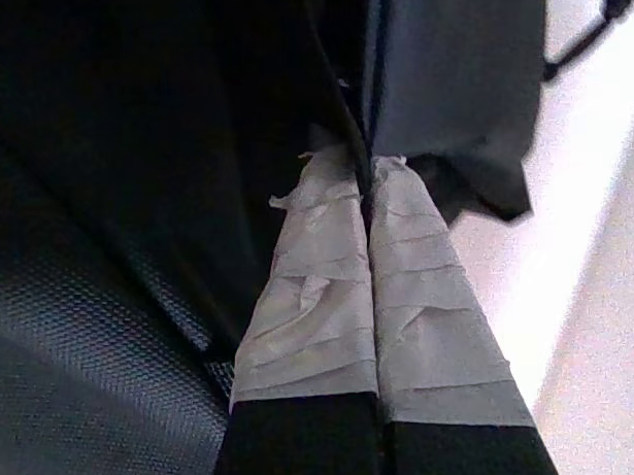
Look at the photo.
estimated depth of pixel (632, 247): 67.4cm
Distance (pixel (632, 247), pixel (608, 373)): 12.6cm
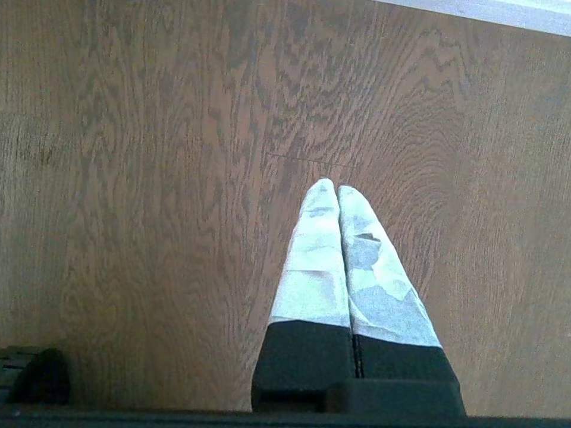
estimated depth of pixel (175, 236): 54.9cm
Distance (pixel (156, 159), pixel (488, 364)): 59.5cm
